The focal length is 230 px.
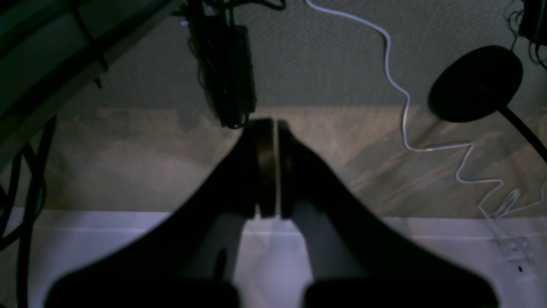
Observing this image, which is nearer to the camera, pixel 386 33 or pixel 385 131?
pixel 386 33

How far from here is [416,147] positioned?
740mm

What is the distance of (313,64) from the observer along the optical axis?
0.561 m

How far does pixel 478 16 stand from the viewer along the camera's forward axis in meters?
0.497

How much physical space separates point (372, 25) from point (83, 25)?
1.723 feet

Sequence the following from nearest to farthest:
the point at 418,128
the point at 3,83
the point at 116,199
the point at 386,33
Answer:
the point at 3,83 < the point at 386,33 < the point at 418,128 < the point at 116,199

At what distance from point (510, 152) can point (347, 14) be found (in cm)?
73.9

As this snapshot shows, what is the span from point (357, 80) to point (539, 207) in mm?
1077

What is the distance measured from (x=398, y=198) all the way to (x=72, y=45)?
3.317 ft

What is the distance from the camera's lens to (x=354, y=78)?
0.586m

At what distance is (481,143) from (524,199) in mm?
469

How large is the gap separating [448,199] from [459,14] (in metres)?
0.705

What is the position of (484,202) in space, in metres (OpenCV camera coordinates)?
(0.859, 0.198, 0.943)

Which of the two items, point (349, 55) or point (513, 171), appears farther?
point (513, 171)

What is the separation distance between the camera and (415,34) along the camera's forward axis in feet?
1.706

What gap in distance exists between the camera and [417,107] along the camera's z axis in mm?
644

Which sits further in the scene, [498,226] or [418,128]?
[498,226]

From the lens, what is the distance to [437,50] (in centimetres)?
54.3

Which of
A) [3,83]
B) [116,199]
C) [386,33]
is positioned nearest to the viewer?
[3,83]

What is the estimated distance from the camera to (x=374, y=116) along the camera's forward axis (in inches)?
25.99

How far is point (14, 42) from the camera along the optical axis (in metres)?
0.113

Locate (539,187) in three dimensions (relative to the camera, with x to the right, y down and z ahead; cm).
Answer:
(102.8, 12.8, 88.7)

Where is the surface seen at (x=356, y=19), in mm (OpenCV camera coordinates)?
(176, -288, 496)
